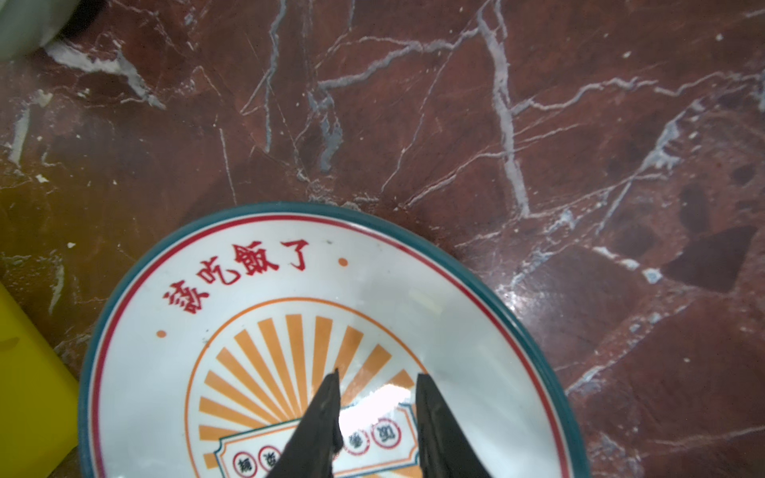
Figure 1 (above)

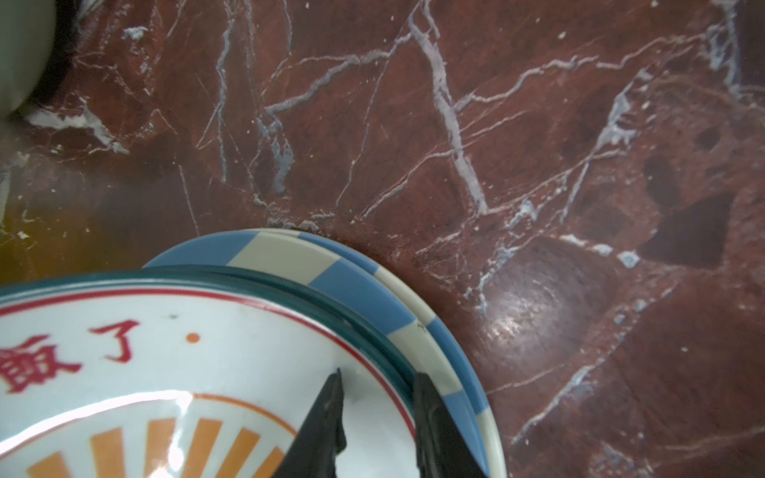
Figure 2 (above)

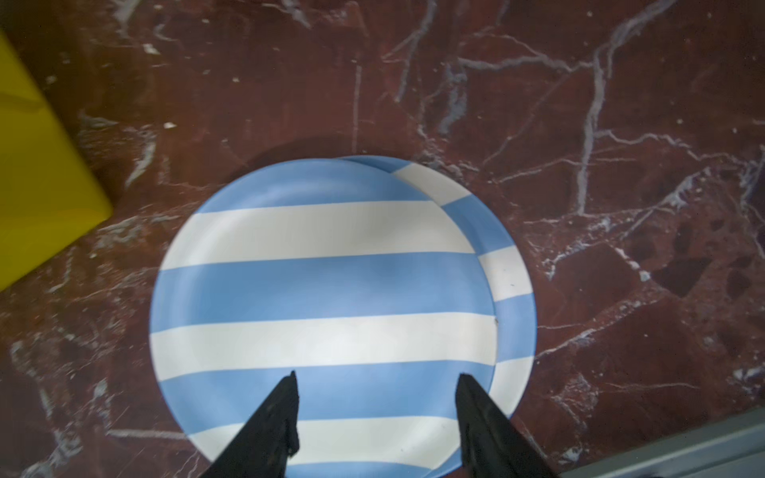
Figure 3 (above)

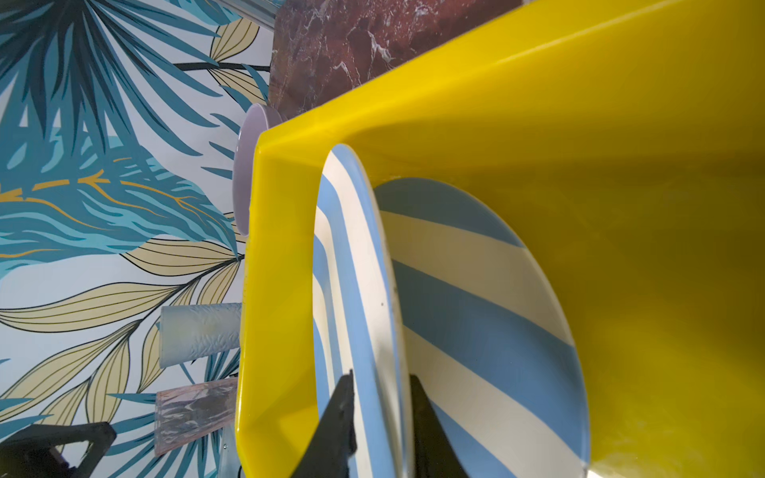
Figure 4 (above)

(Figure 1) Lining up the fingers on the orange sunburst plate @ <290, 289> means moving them 3 centimeters to the left and 2 centimeters up.
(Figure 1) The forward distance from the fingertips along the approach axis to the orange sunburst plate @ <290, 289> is 3 centimeters.
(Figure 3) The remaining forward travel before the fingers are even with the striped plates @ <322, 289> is 7 centimeters.
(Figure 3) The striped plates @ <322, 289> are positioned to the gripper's left.
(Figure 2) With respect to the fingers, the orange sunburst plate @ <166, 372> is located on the left.
